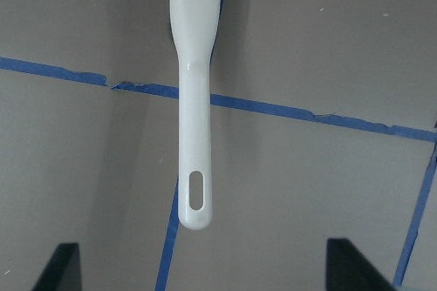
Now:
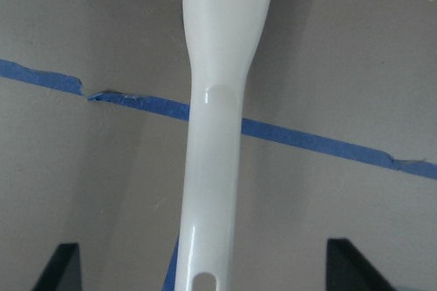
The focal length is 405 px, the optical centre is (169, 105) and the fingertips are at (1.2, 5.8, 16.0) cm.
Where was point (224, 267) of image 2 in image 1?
[206, 168]
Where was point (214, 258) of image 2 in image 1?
[199, 161]
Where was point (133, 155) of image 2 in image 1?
[143, 125]
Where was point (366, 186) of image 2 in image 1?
[299, 135]
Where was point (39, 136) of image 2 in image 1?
[79, 117]
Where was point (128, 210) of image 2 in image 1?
[141, 165]
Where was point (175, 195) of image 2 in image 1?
[172, 152]
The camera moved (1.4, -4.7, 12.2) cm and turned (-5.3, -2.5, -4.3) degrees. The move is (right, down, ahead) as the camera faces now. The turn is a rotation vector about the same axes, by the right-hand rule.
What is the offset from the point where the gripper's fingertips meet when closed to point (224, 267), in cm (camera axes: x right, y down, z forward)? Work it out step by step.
Match in image 1: (206, 168)
Lens distortion: small
Corrected for the turn = (206, 168) rotated by (5.3, 2.5, 4.3) degrees = (220, 134)
Parallax in y = 134 - 267 = -133 px
Pixels from centre = 134 - 105 = 29 px
Depth = (focal length · move down - pixels from centre · move ahead) / parallax = (405 · (-4.7) - 29 · 12.2) / (-133) = (-1903.5 - 353.8) / (-133) = -2257.3 / (-133) = 17.0 cm
Right of the camera = (x - centre x) · depth / focal length = (224 - 169) · 17.0 / 405 = 2.3 cm
Down from the camera = (y - centre y) · depth / focal length = (267 - 105) · 17.0 / 405 = 6.8 cm
From the fingertips = (right, down, depth) - fingertips = (2.3, 6.8, 17.0) - (1.2, 5.8, 16.0) = (1.1, 1.0, 1.0) cm
Would the fingertips close on that exact spot? maybe
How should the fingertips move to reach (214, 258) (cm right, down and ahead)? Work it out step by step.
Match in image 1: (199, 161)
Lens distortion: small
Corrected for the turn = (199, 161) rotated by (5.3, 2.5, 4.3) degrees = (214, 126)
Parallax in y = 126 - 258 = -132 px
Pixels from centre = 126 - 105 = 21 px
Depth = (focal length · move down - pixels from centre · move ahead) / parallax = (405 · (-4.7) - 21 · 12.2) / (-132) = (-1903.5 - 256.2) / (-132) = -2159.7 / (-132) = 16.4 cm
Right of the camera = (x - centre x) · depth / focal length = (214 - 169) · 16.4 / 405 = 1.8 cm
Down from the camera = (y - centre y) · depth / focal length = (258 - 105) · 16.4 / 405 = 6.2 cm
From the fingertips = (right, down, depth) - fingertips = (1.8, 6.2, 16.4) - (1.2, 5.8, 16.0) = (0.6, 0.4, 0.4) cm
Would the fingertips close on that exact spot? yes
